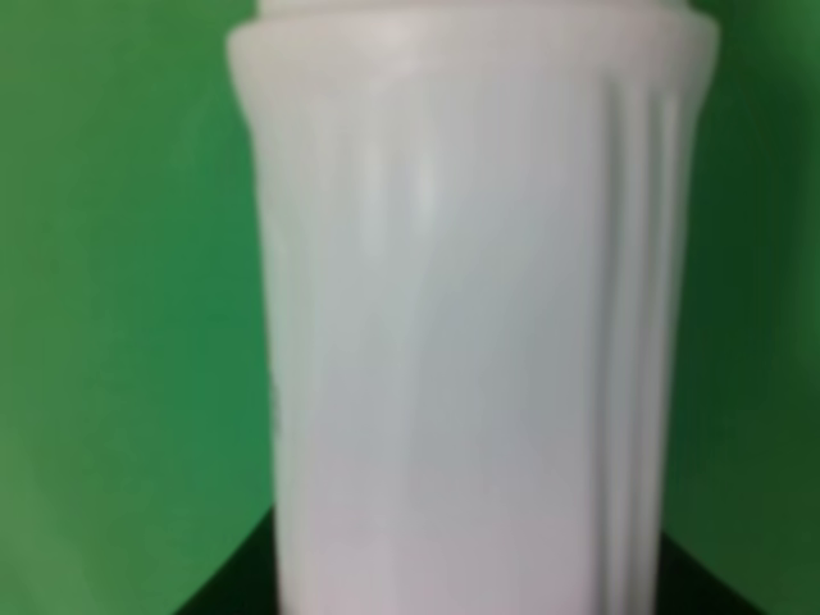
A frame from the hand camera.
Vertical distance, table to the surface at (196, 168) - 0.0 centimeters
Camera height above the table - 12.4 centimeters
